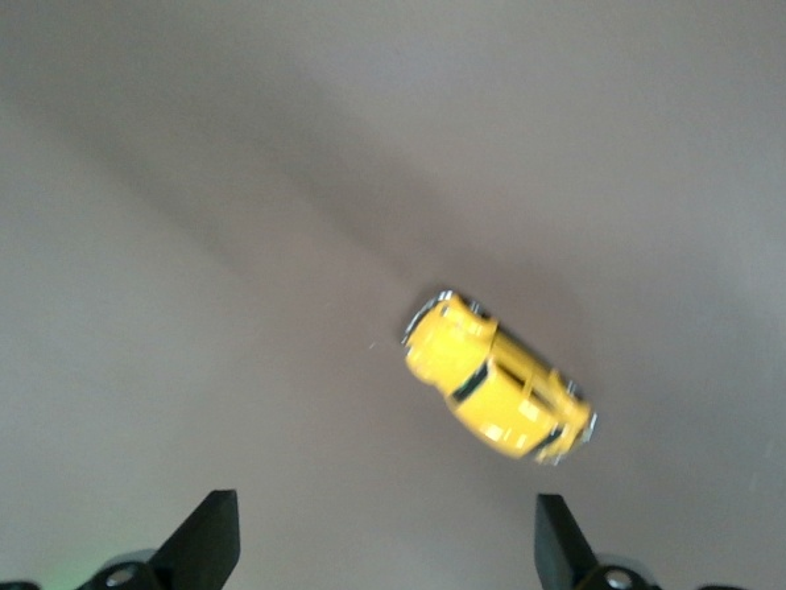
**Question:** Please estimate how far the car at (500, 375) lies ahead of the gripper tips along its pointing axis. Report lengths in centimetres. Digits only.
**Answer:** 9.0

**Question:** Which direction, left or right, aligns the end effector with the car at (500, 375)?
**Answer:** right

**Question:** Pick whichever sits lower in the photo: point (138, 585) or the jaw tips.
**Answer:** point (138, 585)

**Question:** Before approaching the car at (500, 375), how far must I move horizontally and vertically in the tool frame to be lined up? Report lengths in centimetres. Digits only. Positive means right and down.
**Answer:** (4.8, -2.2)

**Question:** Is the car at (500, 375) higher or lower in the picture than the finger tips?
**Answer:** higher

